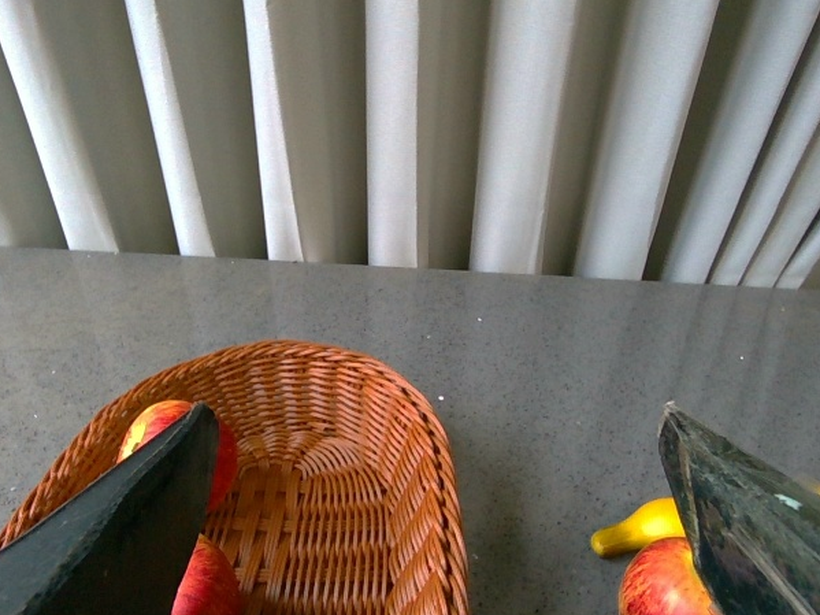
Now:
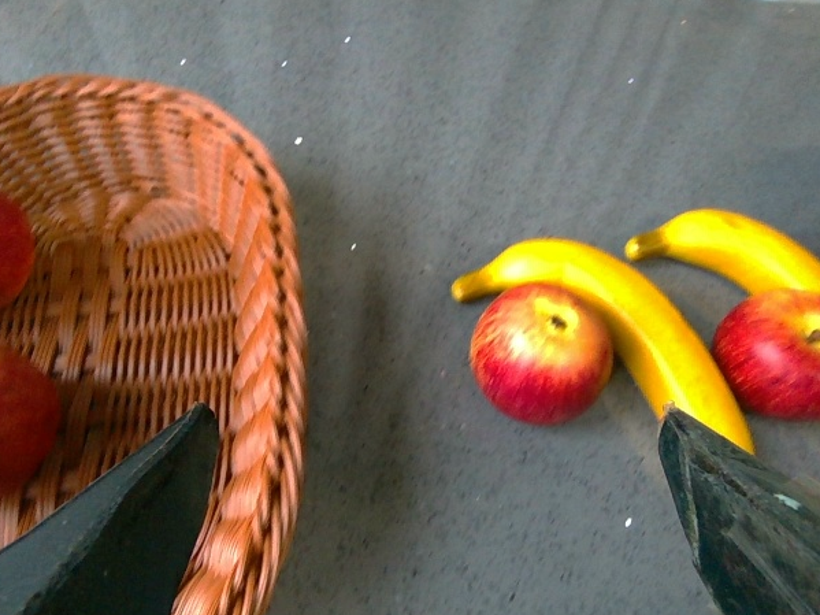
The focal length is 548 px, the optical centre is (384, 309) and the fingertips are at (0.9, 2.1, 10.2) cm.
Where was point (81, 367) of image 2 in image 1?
[255, 580]
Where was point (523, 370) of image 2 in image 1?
out of view
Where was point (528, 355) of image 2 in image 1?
[684, 610]
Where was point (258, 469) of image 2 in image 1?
out of view
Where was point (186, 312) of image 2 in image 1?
[347, 539]
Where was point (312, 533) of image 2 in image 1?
out of view
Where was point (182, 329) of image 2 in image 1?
[343, 554]
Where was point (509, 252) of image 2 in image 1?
[648, 508]
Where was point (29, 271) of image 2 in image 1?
[230, 487]
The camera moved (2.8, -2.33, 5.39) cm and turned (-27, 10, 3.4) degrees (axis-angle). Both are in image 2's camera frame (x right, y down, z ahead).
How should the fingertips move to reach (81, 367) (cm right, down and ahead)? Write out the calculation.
Same point in image 1: (255, 580)
Lens distortion: small
With the camera's turn undone = (255, 580) rotated by (27, -10, -3.4) degrees = (176, 317)
Parallax in x = 176 - 81 = 95 px
Pixels from centre = 176 - 384 = -208 px
Depth = (focal length * move right - pixels from centre * move ahead) / parallax = (548 * 2.8 - (-208) * 5.39) / 95 = (1534.4 - (-1121.12)) / 95 = 2655.52 / 95 = 28.0 cm
Right of the camera ≈ -15.7 cm
Down from the camera ≈ 3.0 cm
From the fingertips = (right, down, depth) - fingertips = (-15.7, 3.0, 28.0) - (0.9, 2.1, 10.2) = (-16.6, 0.9, 17.8) cm
Between the fingers? no
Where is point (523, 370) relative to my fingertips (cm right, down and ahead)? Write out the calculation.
Same point in image 1: out of view, so can't triangulate
Depth by eye ≈ 25.9 cm
Right of the camera = (x - centre x) * depth / focal length = (523 - 384) * 25.9 / 548 = 6.6 cm
Down from the camera = (y - centre y) * depth / focal length = (370 - 309) * 25.9 / 548 = 2.9 cm
From the fingertips = (right, down, depth) - fingertips = (6.6, 2.9, 25.9) - (0.9, 2.1, 10.2) = (5.7, 0.8, 15.7) cm
Between the fingers? no
